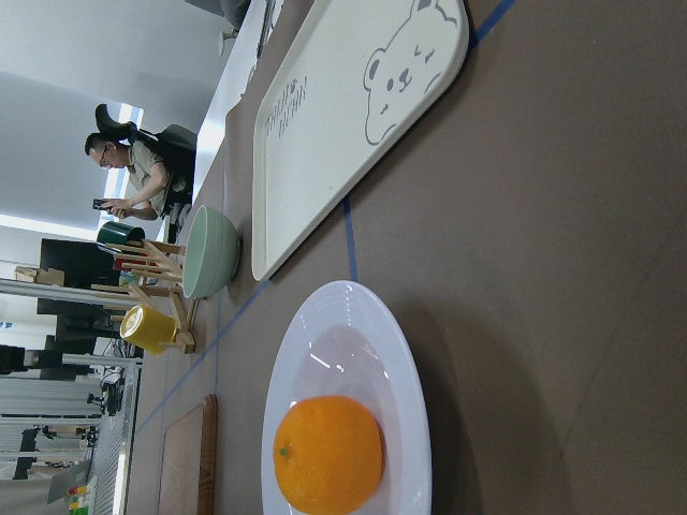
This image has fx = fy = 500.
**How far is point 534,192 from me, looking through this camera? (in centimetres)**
around 24.4 cm

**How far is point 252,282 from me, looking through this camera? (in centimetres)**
around 62.6 cm

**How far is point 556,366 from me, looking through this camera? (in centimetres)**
around 21.7 cm

